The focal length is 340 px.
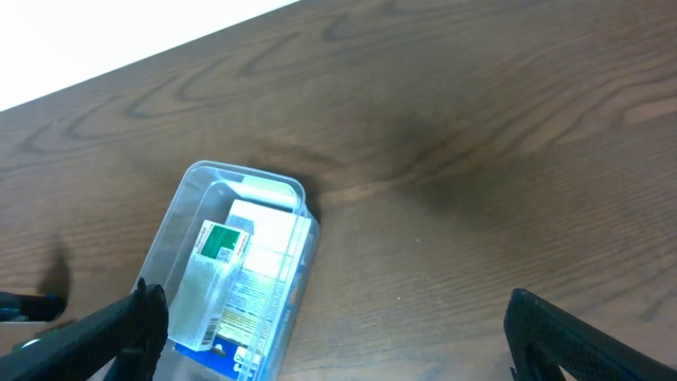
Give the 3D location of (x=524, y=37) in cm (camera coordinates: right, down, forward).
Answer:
(23.3, -18.7, 42.0)

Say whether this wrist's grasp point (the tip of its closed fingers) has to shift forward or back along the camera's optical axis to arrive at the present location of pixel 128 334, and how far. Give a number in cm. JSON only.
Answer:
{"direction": "back", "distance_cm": 1.7}

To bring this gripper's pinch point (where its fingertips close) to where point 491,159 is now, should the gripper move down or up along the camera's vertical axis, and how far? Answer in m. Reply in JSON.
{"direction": "up", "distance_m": 0.067}

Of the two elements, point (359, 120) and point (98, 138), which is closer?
point (359, 120)

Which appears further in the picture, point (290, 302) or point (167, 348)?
point (167, 348)

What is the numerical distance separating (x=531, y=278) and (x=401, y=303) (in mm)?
126

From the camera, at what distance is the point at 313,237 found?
0.380 m

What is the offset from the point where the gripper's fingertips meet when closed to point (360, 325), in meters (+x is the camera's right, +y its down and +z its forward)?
(0.025, 0.103, 0.251)

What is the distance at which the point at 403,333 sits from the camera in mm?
334

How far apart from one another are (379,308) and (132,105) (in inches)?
19.00

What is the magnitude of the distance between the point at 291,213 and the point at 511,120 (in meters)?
0.271

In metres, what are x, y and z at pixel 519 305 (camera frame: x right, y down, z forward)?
(0.048, 0.030, 0.089)

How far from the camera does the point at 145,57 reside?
57.2cm

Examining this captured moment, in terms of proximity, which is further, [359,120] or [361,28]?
[361,28]

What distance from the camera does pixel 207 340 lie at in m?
0.344

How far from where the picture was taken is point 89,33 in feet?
1.691

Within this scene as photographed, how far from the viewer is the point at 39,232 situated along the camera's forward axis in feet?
1.604

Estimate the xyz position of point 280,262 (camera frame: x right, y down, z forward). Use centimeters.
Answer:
(-5.8, 7.8, 36.2)

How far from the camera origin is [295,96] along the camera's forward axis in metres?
0.468

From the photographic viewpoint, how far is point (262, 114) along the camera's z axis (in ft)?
1.545

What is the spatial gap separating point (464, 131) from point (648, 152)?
0.578 ft

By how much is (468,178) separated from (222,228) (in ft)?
0.898

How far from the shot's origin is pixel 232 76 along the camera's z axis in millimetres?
510

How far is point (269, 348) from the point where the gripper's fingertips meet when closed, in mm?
264

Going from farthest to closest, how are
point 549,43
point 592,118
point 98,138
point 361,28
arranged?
point 98,138
point 361,28
point 549,43
point 592,118

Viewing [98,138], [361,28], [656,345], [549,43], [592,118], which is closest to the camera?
[656,345]

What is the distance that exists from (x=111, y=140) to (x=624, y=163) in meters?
0.661
